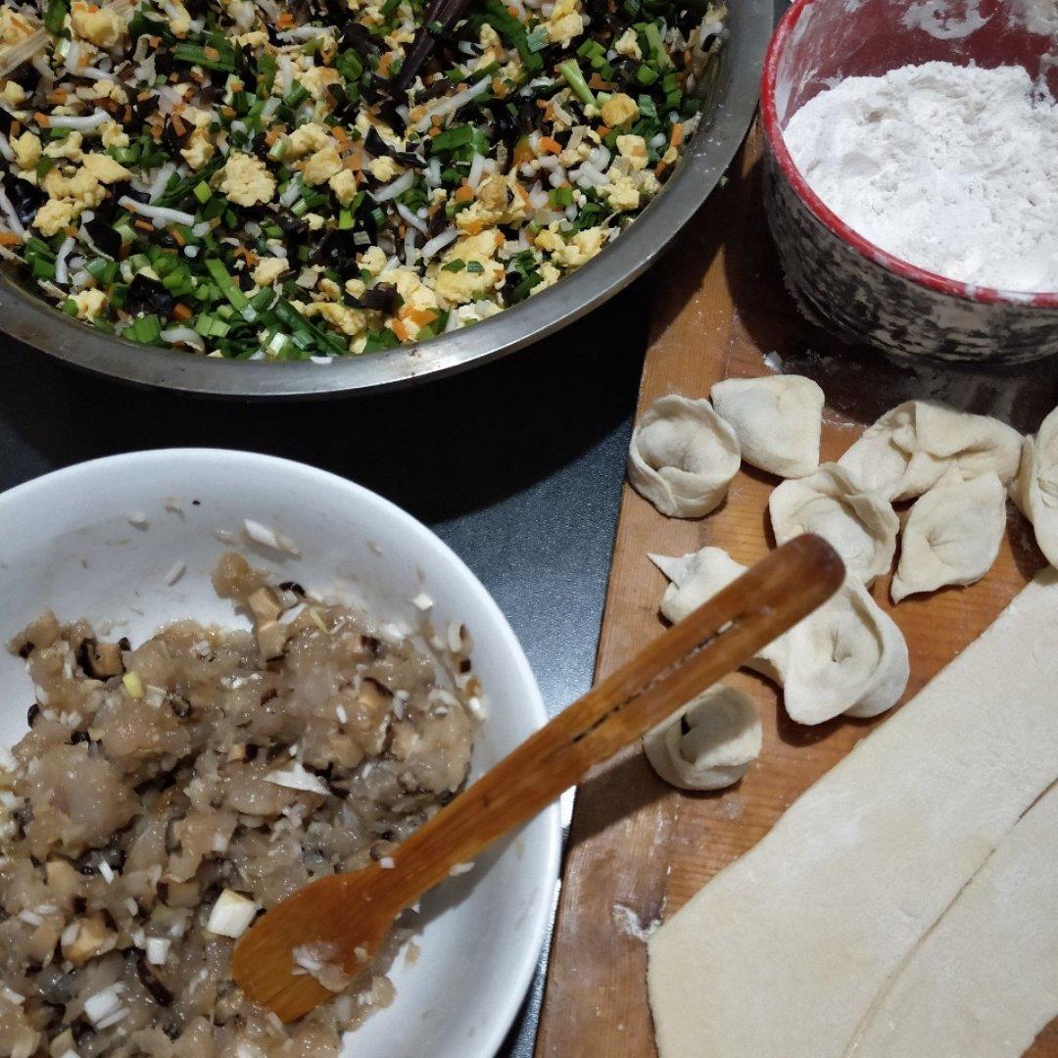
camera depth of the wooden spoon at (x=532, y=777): 398 mm.
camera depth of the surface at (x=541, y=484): 556 mm.
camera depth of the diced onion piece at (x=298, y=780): 443 mm.
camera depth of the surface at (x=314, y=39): 566 mm.
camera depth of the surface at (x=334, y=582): 471 mm.
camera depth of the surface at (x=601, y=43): 567 mm.
